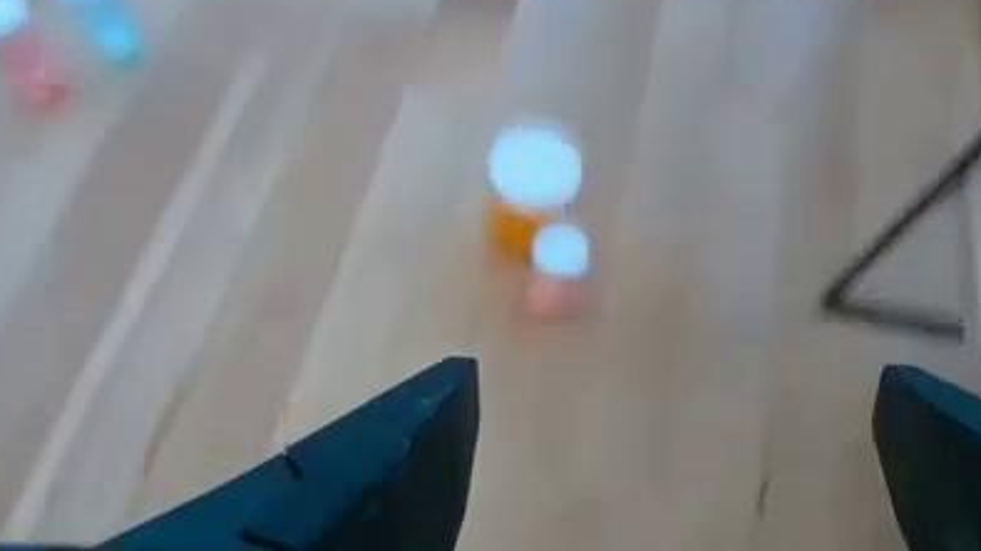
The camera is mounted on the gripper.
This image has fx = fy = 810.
In the pointing direction, the distance still to close between the jaws and the white cap at x=537, y=165 is 30 centimetres.
Measured sideways from the fingers, the position of the white cap at x=537, y=165 is 5 centimetres left.
